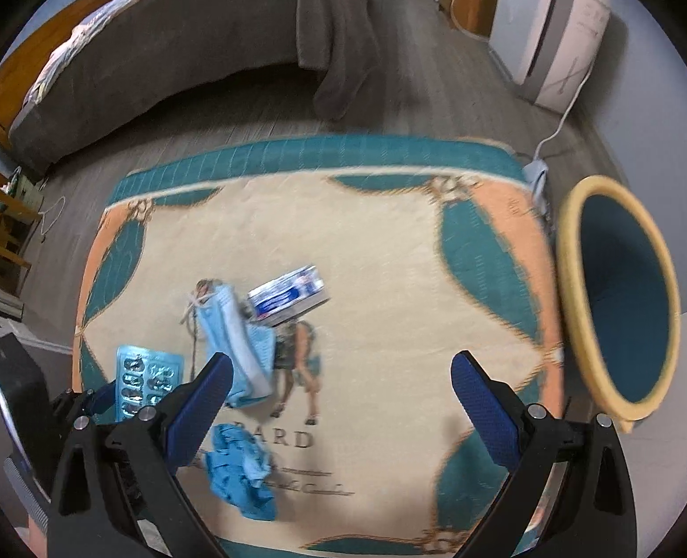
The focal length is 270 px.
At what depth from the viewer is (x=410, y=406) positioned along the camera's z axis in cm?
17.2

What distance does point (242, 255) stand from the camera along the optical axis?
0.730 feet

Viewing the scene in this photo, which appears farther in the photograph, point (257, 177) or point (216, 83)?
point (216, 83)

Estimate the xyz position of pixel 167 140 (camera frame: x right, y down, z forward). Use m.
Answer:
(-0.544, -0.433, 0.636)

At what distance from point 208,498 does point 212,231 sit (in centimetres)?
24.3

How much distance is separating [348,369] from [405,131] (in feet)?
1.880

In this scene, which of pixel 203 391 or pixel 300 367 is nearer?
pixel 203 391

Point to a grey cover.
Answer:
(168, 67)

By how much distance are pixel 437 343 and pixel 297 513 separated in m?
0.172

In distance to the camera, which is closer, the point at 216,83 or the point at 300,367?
the point at 300,367

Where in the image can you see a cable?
[563, 120]

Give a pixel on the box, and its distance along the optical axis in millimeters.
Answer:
(288,297), 198 millimeters

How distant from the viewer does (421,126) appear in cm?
56.5

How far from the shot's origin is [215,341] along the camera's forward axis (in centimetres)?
17.2

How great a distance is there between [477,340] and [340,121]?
1.965 feet

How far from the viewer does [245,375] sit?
0.536 ft

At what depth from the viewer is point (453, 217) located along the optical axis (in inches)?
8.31

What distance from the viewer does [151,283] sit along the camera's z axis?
0.223 m

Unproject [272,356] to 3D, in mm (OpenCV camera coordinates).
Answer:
(-50, 54, 182)

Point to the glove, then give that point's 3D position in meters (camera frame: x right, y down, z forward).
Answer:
(239, 474), at (-0.068, 0.129, 0.135)

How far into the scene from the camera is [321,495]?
0.155 metres

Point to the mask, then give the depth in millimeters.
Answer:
[239, 342], 172 millimeters

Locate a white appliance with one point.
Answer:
(563, 49)
